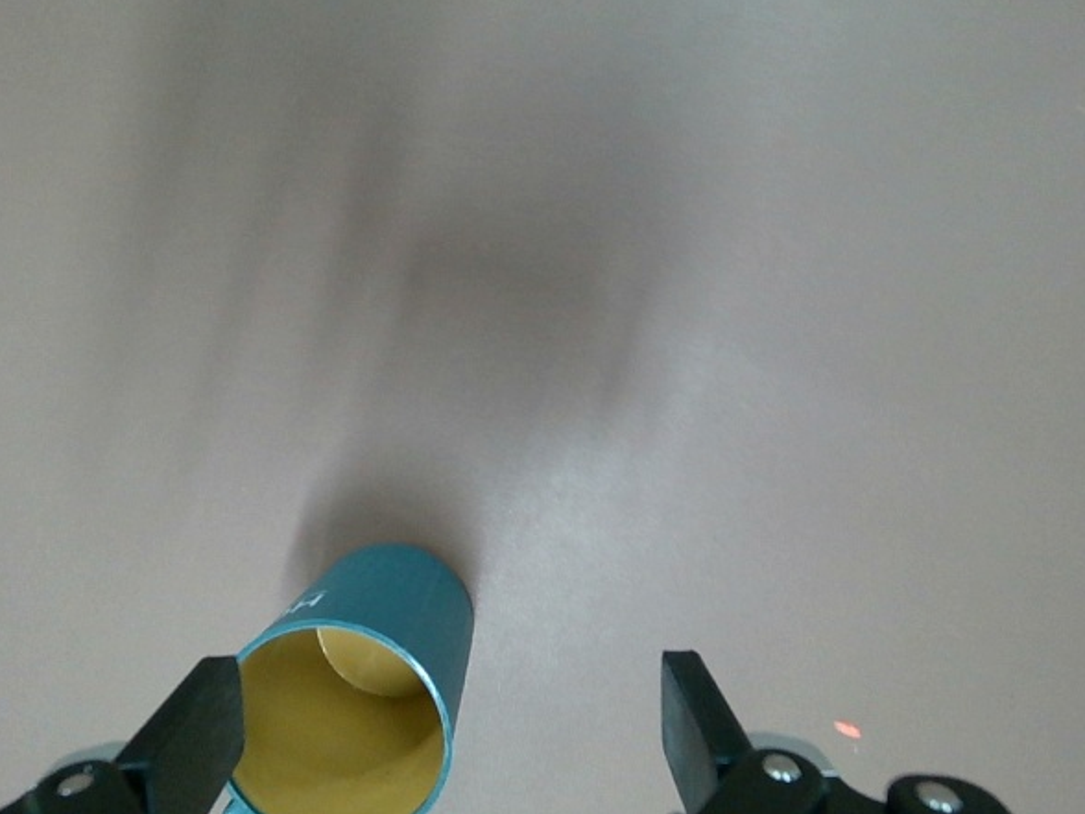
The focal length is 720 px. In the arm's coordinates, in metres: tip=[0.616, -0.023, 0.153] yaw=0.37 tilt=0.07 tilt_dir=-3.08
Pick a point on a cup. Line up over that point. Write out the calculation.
Cup: pixel (353, 680)
Going straight down, the gripper lands at: (494, 513)
Gap right in the picture ~ -0.062 m
Gap up in the picture ~ -0.072 m
Picture right, in the arm's axes = (cos(yaw), sin(yaw)) = (cos(0.37), sin(0.37)) = (0.932, 0.362)
Picture up, in the arm's axes = (-sin(yaw), cos(yaw)) = (-0.362, 0.932)
Move = gap right * picture right + gap up * picture up = -0.062 * (0.932, 0.362) + (-0.072) * (-0.362, 0.932) = (-0.032, -0.090) m
New position = tip + move = (0.616, -0.023) + (-0.032, -0.090) = (0.584, -0.113) m
Distance to move = sqrt((-0.032)**2 + (-0.090)**2) = 0.096 m
Already lined up (within 0.02 m)? 0.096 >= 0.02, so no
